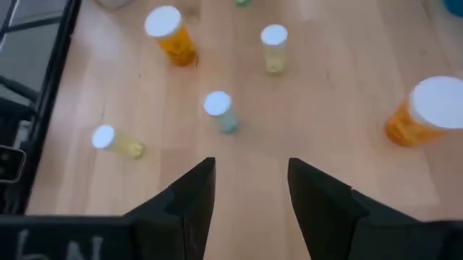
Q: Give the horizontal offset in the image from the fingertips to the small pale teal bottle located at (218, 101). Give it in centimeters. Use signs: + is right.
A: -2.4
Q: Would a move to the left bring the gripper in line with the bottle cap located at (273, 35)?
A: No.
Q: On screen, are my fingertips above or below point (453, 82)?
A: Below.
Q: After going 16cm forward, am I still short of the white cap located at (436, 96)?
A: No.
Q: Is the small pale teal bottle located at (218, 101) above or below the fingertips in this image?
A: Above.
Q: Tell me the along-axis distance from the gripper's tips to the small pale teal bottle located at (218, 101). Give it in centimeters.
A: 12.5
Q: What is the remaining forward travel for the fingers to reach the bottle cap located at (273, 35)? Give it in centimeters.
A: 16.2
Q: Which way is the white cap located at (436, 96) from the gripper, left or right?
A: right
